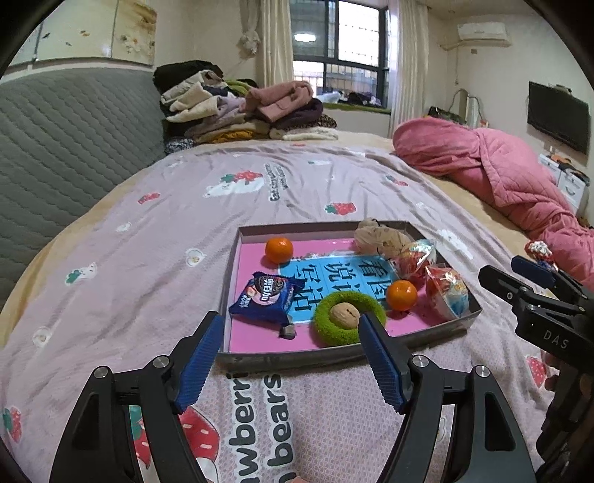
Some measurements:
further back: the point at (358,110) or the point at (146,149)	The point at (358,110)
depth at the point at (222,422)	14.8 cm
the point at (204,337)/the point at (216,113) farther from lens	The point at (216,113)
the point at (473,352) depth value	18.9 cm
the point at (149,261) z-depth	31.0 cm
